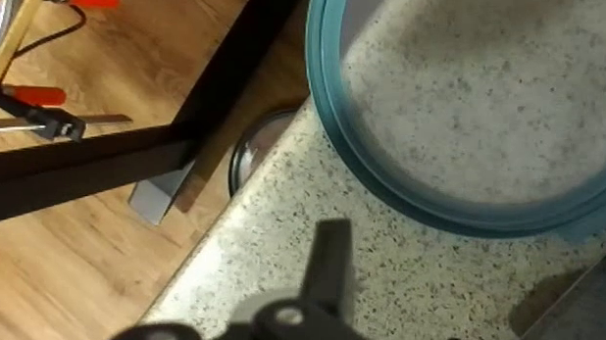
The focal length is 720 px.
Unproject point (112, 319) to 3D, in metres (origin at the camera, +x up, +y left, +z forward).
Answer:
(-0.333, 0.414, 1.678)

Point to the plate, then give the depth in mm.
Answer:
[507, 40], 481 mm

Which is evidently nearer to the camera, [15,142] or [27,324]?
[15,142]

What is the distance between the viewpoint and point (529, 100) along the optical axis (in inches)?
18.92

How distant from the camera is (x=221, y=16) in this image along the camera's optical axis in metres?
1.489

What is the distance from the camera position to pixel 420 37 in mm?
501

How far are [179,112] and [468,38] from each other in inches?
39.60

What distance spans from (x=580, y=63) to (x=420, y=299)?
0.206m

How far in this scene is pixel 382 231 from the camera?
0.529 metres

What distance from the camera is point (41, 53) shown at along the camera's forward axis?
163.6 cm

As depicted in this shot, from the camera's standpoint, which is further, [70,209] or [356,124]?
[70,209]

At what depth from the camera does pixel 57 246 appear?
1.700 m

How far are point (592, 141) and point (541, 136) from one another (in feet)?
0.114

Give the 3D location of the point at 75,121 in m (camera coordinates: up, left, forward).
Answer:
(0.051, 0.234, 0.804)

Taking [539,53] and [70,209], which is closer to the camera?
[539,53]

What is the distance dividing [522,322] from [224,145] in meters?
1.083

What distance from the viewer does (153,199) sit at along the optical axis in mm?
1504

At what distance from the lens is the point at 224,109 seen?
4.761 ft
